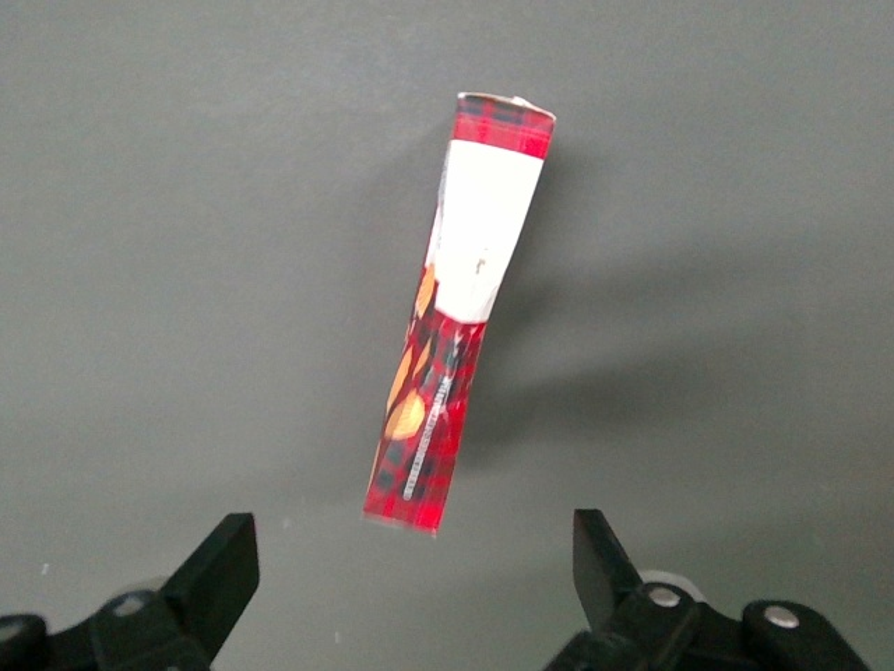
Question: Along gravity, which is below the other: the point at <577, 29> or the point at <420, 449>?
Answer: The point at <577, 29>

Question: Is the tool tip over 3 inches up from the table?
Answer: Yes

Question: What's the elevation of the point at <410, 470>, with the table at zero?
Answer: 4.3 inches

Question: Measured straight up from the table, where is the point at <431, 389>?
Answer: 4.3 inches

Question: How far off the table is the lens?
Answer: 13.2 inches

